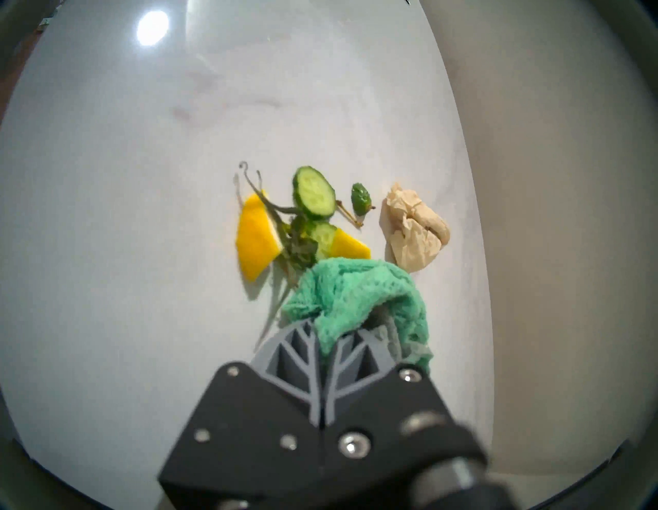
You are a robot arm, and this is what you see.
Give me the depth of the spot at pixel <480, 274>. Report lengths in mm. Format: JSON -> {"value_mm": 546}
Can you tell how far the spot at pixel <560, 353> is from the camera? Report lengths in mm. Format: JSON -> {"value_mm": 691}
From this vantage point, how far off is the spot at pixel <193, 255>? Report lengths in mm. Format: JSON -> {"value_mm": 81}
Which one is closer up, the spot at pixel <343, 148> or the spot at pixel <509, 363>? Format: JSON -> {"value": "spot at pixel <343, 148>"}
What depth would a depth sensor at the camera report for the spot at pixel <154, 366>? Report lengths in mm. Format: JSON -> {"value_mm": 67}
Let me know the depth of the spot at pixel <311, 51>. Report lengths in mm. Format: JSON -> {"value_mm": 148}
